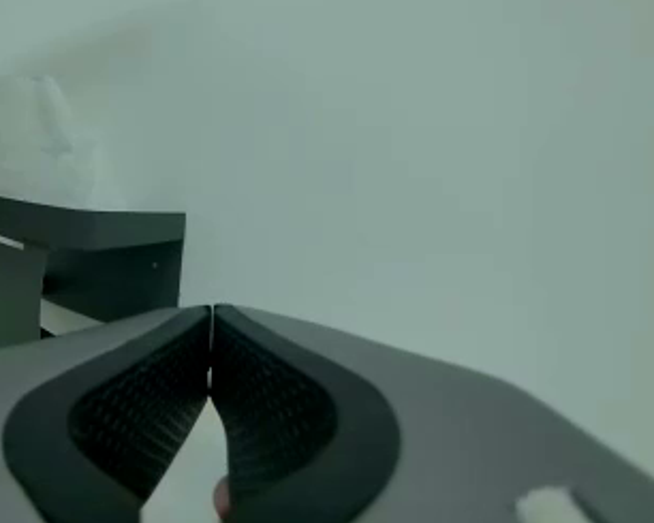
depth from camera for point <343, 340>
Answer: 9.7 cm
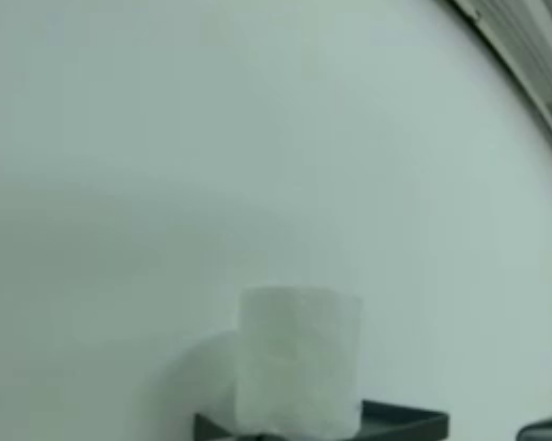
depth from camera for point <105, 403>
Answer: 17.5 cm
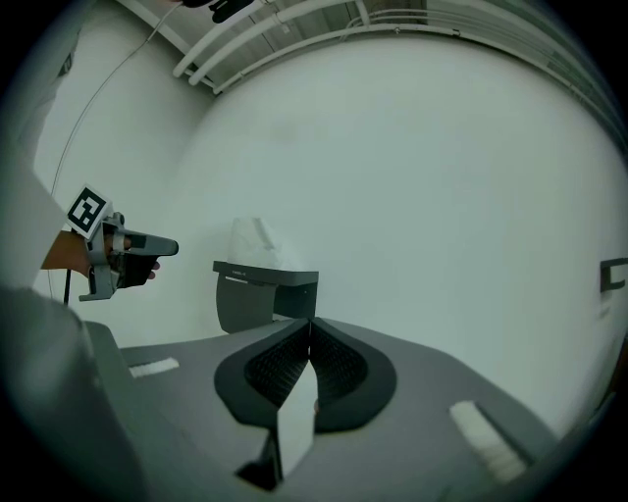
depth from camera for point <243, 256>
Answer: 28.8 cm
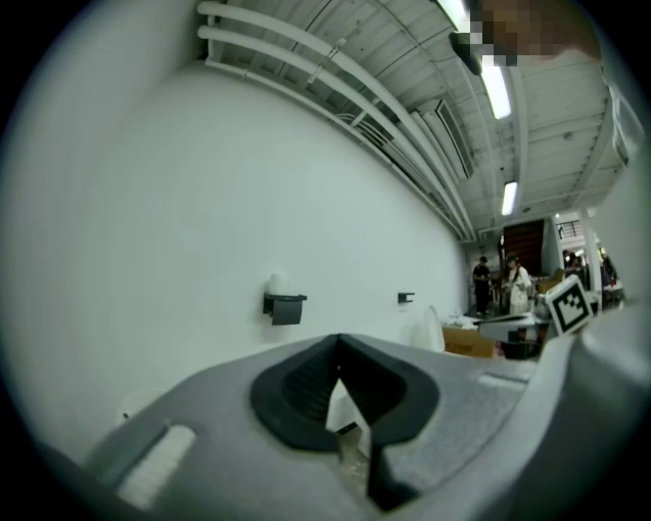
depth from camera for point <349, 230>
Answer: 118.8 cm
